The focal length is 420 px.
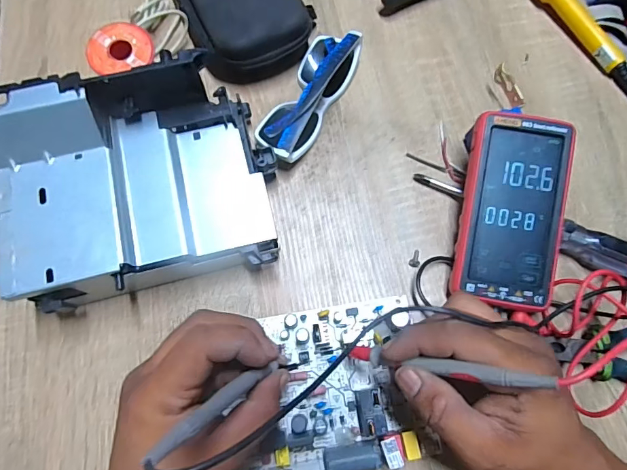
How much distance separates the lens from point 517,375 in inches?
8.39

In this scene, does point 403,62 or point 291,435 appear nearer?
point 291,435

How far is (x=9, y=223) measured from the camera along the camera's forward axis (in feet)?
0.951

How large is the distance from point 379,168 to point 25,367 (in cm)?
32.4

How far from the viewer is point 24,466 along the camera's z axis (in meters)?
0.300

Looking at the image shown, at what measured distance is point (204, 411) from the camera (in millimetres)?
210

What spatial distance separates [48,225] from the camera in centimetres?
29.1

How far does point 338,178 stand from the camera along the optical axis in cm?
37.1

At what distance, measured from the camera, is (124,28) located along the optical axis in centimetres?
35.3

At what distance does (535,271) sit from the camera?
0.318 metres

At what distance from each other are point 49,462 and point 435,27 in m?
0.501

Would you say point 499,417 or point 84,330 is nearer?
point 499,417

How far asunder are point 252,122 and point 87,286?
0.197 meters

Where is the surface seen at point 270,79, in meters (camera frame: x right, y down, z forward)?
(-0.041, -0.149, 0.405)

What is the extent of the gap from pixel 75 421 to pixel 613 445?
397 millimetres

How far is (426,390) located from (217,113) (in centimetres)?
25.2

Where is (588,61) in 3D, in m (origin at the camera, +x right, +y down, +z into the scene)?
(0.272, -0.171, 0.411)

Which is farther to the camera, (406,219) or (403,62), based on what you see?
(403,62)

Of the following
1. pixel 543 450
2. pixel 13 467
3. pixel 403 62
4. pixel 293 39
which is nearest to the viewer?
pixel 543 450

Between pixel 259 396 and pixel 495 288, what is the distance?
7.51 inches

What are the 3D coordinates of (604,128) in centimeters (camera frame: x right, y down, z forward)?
(27.1, -9.9, 38.6)

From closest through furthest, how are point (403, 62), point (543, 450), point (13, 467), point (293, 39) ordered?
point (543, 450) → point (13, 467) → point (293, 39) → point (403, 62)

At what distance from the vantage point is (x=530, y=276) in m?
0.318
